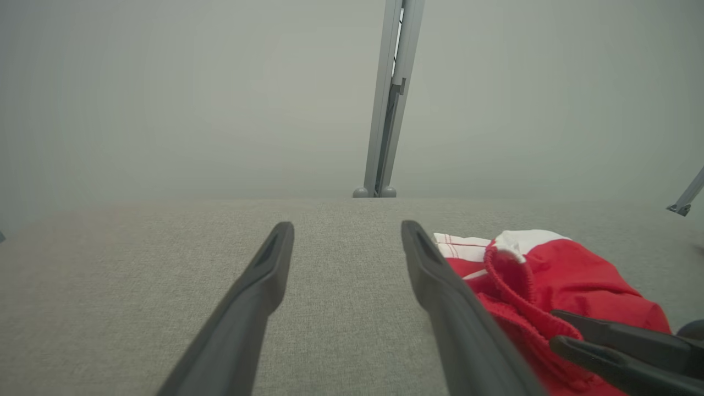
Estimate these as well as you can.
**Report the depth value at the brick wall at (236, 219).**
The camera can't see the brick wall from here.

**At which pixel can you see the garment, and how far away, in centimetres?**
(561, 274), 22.5 centimetres

